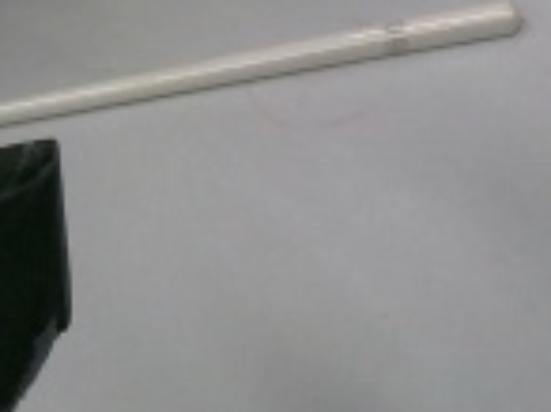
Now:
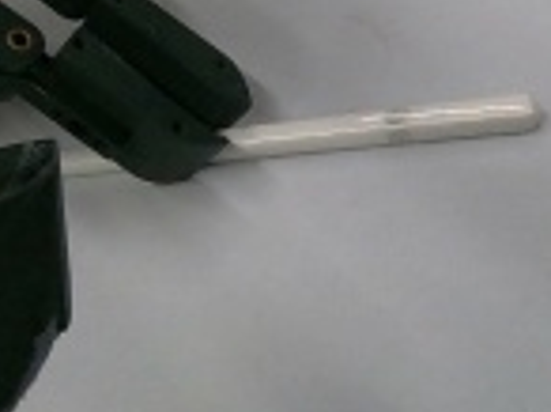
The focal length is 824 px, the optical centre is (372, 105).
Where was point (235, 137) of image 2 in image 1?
moved
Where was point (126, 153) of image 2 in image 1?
moved
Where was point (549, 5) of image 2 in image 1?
out of view
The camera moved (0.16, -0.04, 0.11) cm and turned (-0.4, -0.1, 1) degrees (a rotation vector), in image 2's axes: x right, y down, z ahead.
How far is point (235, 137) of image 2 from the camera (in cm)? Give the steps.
In image 1: it moved, so can't triangulate
Depth by eye: about 20.0 cm
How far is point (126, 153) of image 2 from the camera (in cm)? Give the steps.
In image 1: it moved, so can't triangulate
Depth by eye: about 17.9 cm
